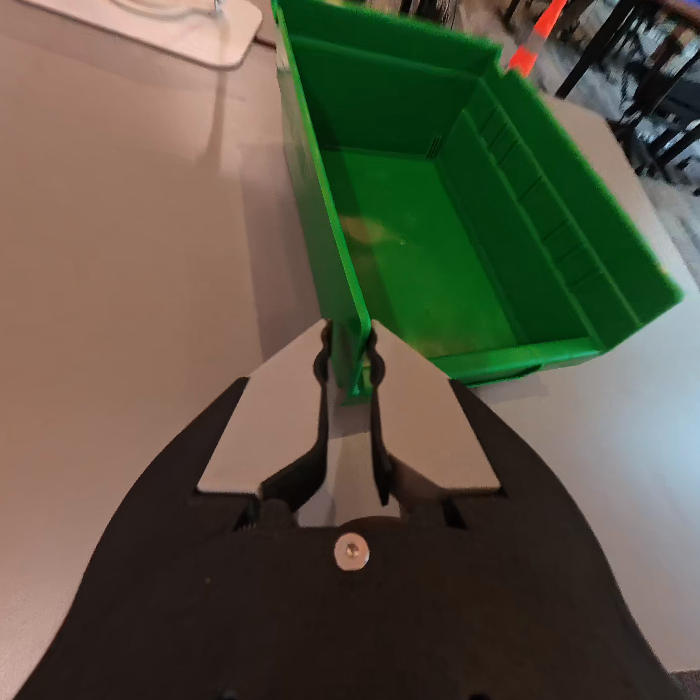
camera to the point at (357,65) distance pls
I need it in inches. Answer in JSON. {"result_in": 10.0}
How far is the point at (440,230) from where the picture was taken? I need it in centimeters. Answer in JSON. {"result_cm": 30.1}
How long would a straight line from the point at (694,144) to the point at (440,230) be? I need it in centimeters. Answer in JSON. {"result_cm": 433.5}
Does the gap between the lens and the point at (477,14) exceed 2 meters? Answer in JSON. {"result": true}
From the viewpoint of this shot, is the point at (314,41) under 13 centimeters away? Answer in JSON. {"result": false}
